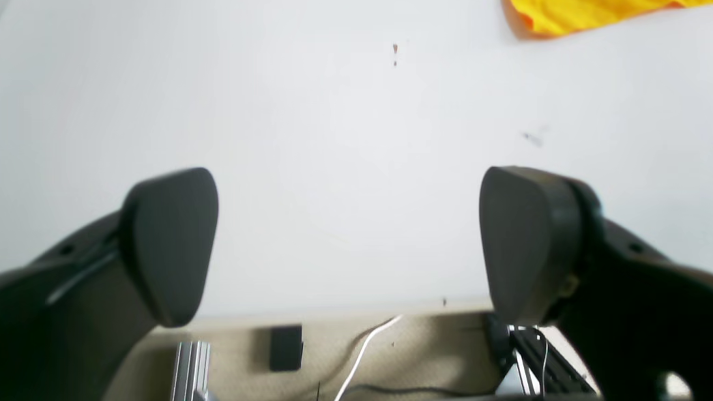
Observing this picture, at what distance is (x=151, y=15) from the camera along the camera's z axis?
14.91 inches

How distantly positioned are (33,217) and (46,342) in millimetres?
303

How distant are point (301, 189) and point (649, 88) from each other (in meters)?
0.233

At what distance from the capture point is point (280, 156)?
0.874ft

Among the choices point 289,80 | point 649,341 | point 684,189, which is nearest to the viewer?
point 649,341

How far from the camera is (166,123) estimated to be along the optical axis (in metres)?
0.302

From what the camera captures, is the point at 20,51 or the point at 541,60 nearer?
the point at 541,60

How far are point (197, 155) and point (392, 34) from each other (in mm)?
179

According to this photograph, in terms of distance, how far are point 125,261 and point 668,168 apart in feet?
0.875

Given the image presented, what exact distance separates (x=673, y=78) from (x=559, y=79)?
0.067 meters

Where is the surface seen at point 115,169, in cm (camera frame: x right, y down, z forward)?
(-18.7, -2.4, 28.8)

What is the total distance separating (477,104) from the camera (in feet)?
0.842

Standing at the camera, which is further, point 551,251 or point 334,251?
point 334,251

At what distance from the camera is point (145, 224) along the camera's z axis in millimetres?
75

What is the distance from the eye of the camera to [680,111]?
225 millimetres

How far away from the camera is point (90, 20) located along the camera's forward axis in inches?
15.64

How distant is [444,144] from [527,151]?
0.169ft

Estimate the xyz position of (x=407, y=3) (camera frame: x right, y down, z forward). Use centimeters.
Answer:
(4.3, -16.4, 31.5)

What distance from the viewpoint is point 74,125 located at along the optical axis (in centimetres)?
32.4

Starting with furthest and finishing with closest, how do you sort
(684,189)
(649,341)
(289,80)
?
(289,80), (684,189), (649,341)

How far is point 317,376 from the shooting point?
922mm

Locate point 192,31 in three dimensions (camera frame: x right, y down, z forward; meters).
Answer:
(-0.154, -0.159, 0.354)
